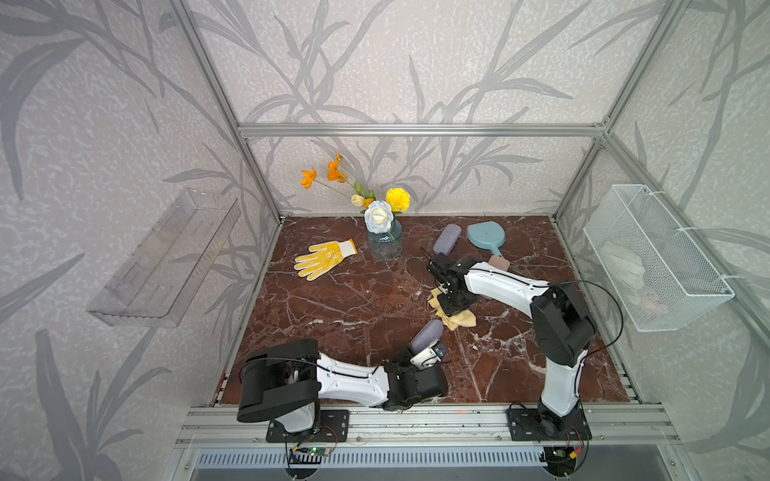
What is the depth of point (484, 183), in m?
1.17
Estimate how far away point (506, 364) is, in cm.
85.7
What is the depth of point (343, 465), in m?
0.70
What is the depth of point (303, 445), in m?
0.72
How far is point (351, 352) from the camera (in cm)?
88.0
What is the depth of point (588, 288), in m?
1.07
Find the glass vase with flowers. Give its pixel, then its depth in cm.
(383, 227), 78.0 cm
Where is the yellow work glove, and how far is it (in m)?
(322, 257), 1.095 m
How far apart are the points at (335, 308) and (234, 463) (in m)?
0.45
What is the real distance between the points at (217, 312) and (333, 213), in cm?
56.6
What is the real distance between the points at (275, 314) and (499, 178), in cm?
94.2
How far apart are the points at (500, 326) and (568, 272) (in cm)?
35.1
